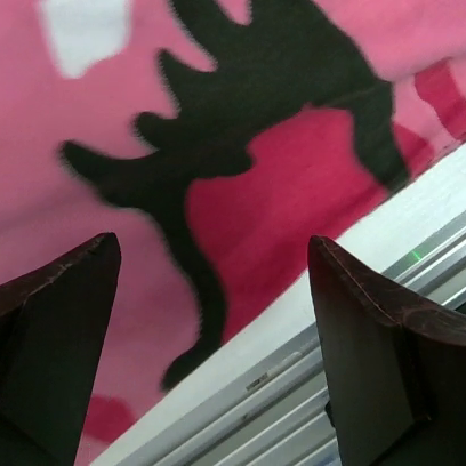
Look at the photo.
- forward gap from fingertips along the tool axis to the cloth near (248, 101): 4.0 cm
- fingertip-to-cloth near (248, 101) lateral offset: right: 1.2 cm
